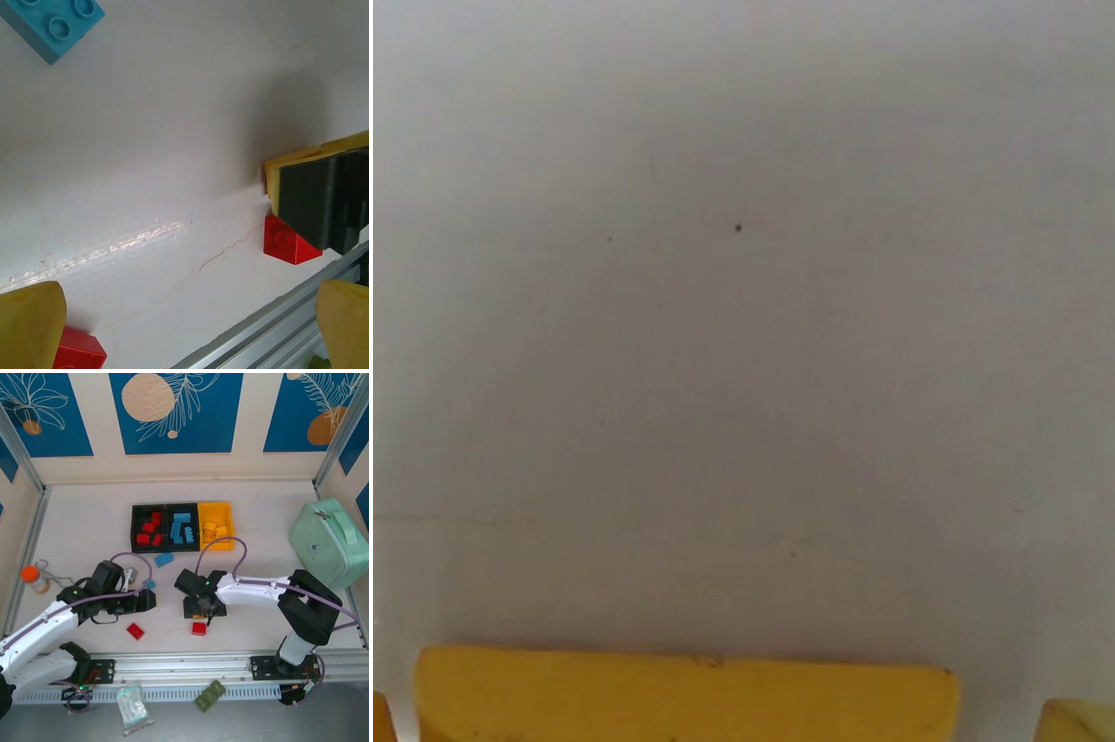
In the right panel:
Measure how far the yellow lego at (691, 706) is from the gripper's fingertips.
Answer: 11 millimeters
